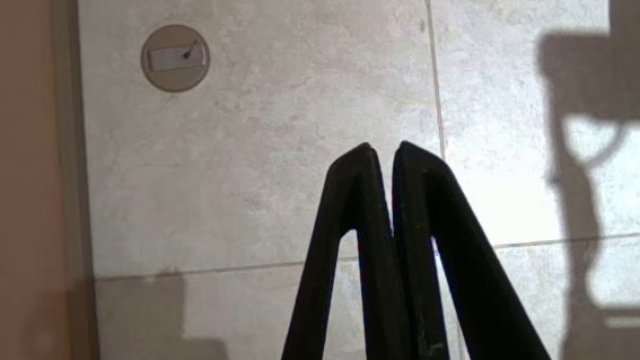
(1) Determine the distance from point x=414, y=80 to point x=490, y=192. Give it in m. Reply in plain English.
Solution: I'd say 0.12 m.
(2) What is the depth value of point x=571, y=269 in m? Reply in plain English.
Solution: Estimated at 0.63 m.
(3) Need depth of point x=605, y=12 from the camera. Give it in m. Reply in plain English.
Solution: Maybe 0.66 m.
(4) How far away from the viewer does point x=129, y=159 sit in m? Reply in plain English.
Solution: About 0.63 m from the camera.
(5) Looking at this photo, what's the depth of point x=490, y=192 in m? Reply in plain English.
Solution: Roughly 0.64 m from the viewpoint.
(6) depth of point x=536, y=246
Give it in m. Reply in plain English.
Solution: I'd say 0.63 m.
